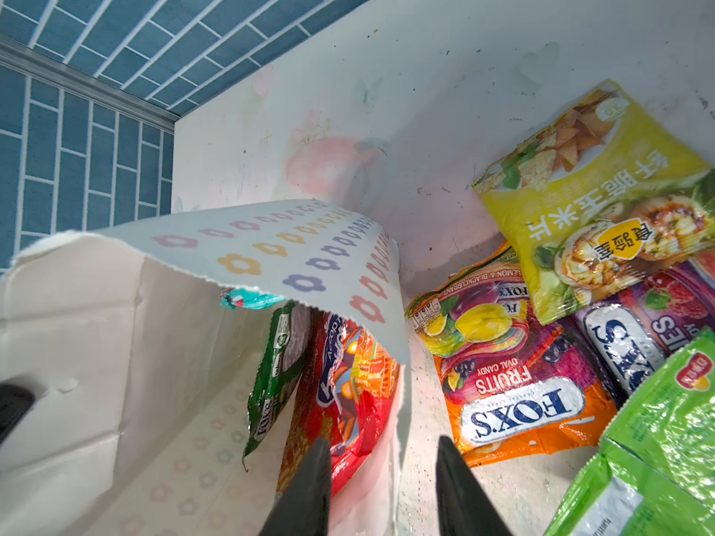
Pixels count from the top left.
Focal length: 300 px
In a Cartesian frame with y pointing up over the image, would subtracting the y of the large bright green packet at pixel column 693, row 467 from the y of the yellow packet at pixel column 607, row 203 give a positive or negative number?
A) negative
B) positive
B
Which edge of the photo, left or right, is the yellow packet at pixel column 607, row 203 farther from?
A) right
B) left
B
